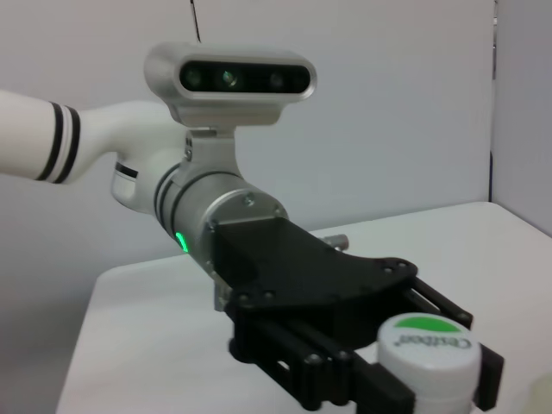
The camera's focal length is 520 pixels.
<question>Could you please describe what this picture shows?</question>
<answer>A white robot arm with a camera mounted on it and a black gripper is at a white-capped container with a green mark, with a white table behind.</answer>
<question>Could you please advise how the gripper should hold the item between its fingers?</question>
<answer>Gently but firmly, by its sides</answer>
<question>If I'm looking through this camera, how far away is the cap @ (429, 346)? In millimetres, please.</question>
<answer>152 millimetres.</answer>
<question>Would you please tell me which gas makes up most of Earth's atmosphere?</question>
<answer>Nitrogen</answer>
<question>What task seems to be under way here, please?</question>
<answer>Gripping a container</answer>
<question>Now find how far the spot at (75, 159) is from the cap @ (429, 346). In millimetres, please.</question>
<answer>310 millimetres.</answer>
